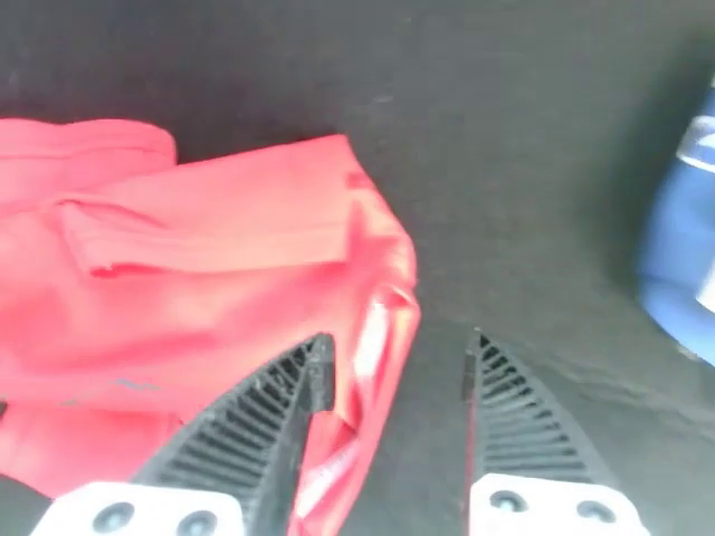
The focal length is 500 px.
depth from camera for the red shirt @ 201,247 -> Approximately 21.0 centimetres.
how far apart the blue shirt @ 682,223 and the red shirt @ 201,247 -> Around 19.4 centimetres, point to point.
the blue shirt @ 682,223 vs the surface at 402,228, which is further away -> The farther one is the surface at 402,228.
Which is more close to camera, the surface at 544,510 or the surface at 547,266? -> The surface at 544,510, by the look of it.
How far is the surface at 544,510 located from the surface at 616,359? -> About 18.4 centimetres.
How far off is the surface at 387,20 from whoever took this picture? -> It's about 24.0 centimetres away.
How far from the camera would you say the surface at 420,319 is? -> The depth is 24.0 centimetres.
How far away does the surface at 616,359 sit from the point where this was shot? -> It's roughly 23.7 centimetres from the lens.
